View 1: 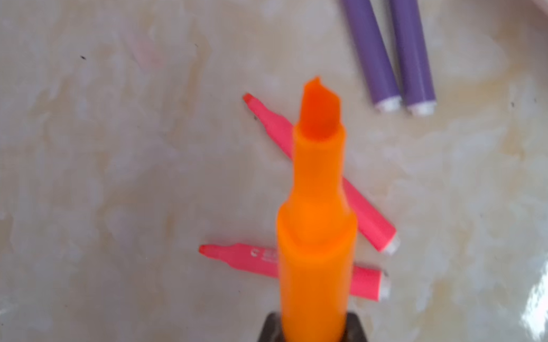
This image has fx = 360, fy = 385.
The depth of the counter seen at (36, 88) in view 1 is 300 mm.
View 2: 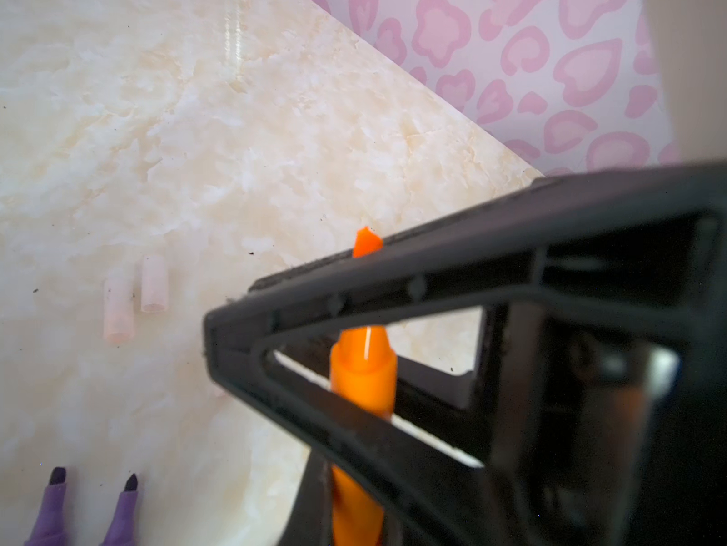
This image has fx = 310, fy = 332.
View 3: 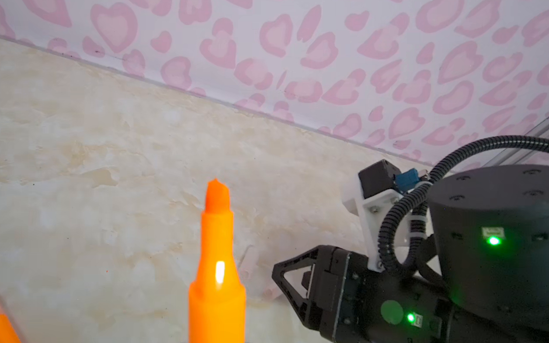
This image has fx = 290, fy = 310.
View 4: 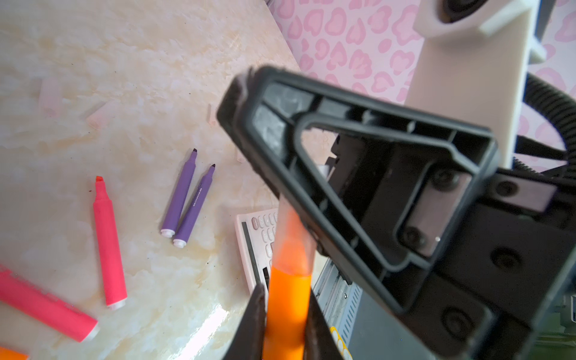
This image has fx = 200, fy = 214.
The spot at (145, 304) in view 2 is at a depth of 196 mm.
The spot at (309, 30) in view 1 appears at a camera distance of 209 mm.
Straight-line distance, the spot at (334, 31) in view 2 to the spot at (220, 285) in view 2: 413 mm.
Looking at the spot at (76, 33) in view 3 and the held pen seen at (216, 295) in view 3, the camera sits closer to the held pen seen at (216, 295) in view 3.
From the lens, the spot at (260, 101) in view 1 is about 226 mm away.
